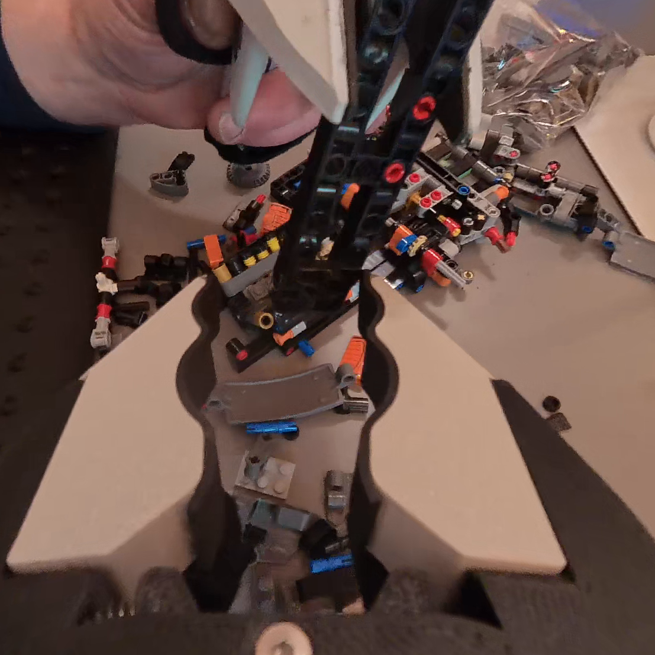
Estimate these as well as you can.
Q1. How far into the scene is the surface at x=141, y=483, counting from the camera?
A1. ~2.7 inches

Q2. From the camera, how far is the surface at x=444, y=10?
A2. ~3.6 inches

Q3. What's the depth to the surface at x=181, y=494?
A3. ~2.7 inches

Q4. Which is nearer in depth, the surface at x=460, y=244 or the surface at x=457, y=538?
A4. the surface at x=457, y=538

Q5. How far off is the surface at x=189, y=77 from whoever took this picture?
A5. ~8.0 inches

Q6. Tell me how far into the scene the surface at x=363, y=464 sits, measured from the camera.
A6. ~3.0 inches

